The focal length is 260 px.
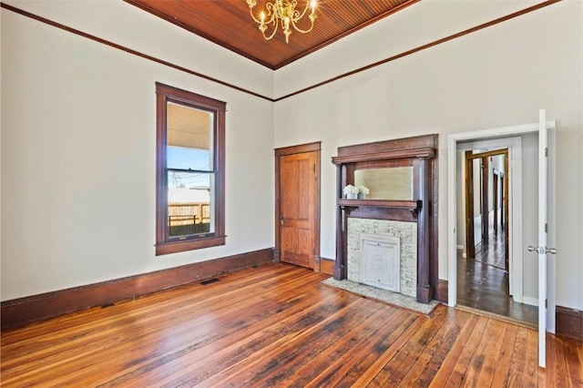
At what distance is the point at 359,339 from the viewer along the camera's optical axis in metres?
2.66

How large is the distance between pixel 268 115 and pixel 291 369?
15.8 ft

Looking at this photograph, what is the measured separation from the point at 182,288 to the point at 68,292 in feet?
4.59

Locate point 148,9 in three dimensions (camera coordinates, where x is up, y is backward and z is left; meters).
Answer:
(2.73, -3.89, 2.12)

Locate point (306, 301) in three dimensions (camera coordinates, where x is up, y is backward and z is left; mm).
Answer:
(-1475, -3596, -205)

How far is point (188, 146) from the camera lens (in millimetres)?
4645

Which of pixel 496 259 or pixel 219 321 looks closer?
pixel 219 321

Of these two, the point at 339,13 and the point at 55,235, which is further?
the point at 339,13

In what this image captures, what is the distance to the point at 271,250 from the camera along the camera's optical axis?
573 centimetres

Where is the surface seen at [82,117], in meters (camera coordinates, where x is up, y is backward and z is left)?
(0.98, -3.39, 2.69)

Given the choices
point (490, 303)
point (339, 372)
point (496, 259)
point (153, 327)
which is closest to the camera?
point (339, 372)

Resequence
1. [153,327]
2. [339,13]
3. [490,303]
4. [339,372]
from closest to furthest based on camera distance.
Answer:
[339,372] → [153,327] → [490,303] → [339,13]

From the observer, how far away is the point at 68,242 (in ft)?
10.8

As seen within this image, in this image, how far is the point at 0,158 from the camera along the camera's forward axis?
2850 millimetres

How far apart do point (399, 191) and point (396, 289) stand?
1437 millimetres

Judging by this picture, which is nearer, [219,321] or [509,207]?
[219,321]

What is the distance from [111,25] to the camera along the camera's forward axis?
11.8ft

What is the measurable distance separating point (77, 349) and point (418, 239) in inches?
161

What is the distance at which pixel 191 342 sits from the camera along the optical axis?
8.54 ft

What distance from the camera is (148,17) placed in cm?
394

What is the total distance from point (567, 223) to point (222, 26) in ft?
17.5

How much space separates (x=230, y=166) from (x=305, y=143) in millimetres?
1533

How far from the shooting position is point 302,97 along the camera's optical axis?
5.30 m
